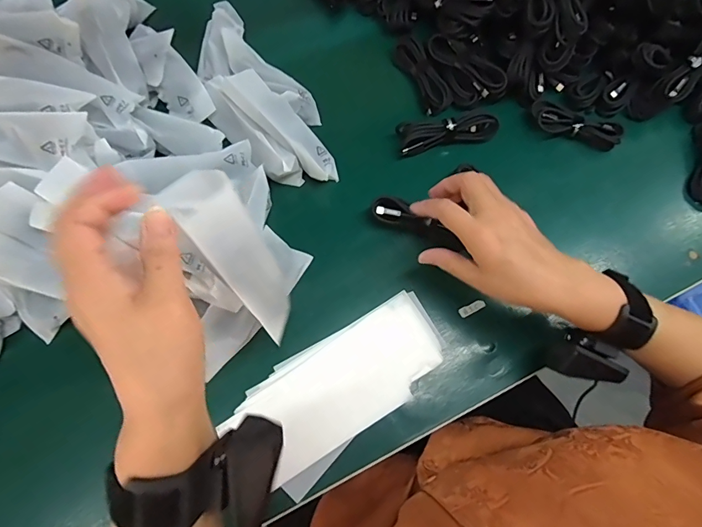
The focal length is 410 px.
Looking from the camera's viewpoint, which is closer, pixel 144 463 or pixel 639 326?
pixel 144 463

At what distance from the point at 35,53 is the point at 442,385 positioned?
0.52 meters

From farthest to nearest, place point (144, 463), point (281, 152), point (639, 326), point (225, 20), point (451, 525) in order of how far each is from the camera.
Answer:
point (225, 20) → point (281, 152) → point (639, 326) → point (451, 525) → point (144, 463)

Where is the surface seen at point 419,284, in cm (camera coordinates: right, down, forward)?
(8.3, 2.6, 48.9)

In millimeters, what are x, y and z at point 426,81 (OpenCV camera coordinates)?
(95, -227, 507)

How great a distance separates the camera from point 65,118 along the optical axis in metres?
0.38

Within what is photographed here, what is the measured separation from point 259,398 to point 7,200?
0.28 meters

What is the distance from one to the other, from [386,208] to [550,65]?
0.27 metres

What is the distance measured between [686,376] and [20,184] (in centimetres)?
60.3

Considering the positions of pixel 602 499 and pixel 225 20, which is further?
pixel 225 20

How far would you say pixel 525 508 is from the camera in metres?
0.25

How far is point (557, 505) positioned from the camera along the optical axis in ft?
0.80

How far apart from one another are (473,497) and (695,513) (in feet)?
0.40

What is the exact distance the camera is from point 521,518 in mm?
242

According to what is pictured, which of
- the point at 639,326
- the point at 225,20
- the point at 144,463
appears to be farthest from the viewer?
the point at 225,20

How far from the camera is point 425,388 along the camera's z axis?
0.40 metres

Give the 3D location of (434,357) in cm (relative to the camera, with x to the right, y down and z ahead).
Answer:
(8.3, 9.2, 40.0)

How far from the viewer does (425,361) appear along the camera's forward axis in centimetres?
40.1

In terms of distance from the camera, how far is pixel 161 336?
0.715 ft

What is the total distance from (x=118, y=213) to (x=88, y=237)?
0.087 feet

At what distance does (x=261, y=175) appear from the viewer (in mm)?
437

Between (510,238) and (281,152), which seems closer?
(510,238)

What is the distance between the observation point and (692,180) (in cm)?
47.7
